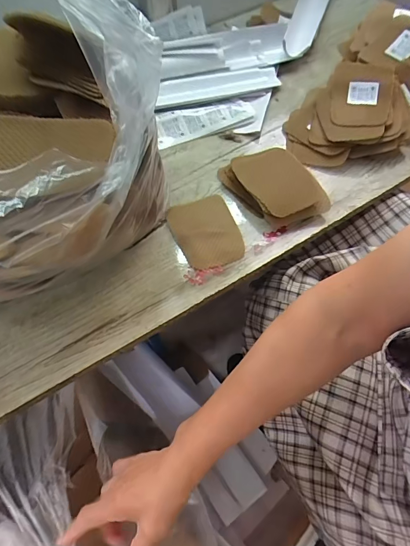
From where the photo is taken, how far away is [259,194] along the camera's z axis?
1.627 ft

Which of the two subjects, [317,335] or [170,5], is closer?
[317,335]

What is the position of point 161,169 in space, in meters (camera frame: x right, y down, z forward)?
(-0.063, -0.150, 0.503)

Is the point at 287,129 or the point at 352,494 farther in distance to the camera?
the point at 287,129

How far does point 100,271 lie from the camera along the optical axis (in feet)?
1.534

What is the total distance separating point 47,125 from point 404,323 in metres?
0.390

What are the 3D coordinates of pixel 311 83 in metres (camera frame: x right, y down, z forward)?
(0.216, -0.384, 0.705)

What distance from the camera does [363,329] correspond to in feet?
1.022

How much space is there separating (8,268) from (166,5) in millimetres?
646

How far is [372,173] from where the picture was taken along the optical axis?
0.571 metres

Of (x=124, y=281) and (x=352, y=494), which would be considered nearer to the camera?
(x=352, y=494)

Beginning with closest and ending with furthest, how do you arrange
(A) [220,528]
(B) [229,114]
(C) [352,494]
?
(C) [352,494], (B) [229,114], (A) [220,528]

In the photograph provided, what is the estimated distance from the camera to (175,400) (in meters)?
0.841

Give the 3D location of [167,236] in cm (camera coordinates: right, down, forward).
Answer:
(-5.5, -5.3, 50.5)

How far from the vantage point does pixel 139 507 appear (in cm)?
33.4

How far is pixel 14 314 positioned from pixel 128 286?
14.5 centimetres

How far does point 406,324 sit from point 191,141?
1.532 feet

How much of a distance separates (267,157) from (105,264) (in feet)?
1.008

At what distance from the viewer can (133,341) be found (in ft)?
1.389

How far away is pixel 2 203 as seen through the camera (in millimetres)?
262

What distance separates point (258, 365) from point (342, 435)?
15.4cm

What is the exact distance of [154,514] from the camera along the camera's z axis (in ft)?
1.077

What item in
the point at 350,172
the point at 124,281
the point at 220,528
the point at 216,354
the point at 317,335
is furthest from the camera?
the point at 216,354
